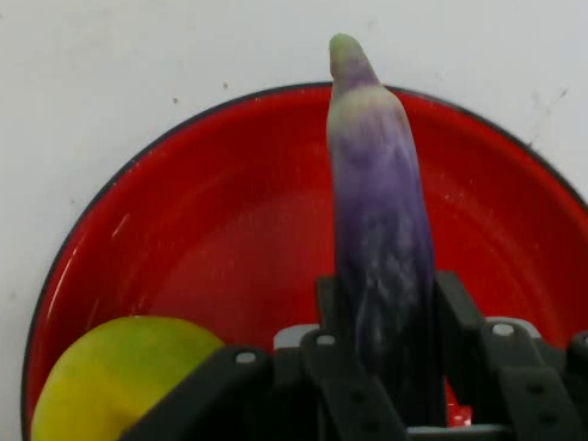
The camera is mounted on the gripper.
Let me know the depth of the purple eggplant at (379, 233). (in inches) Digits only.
7.3

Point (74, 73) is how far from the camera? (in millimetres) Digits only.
359

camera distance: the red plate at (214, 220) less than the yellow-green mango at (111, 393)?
No.

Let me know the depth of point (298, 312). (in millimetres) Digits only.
318

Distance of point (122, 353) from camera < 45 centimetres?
Yes.

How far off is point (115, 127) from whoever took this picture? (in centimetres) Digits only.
35.1

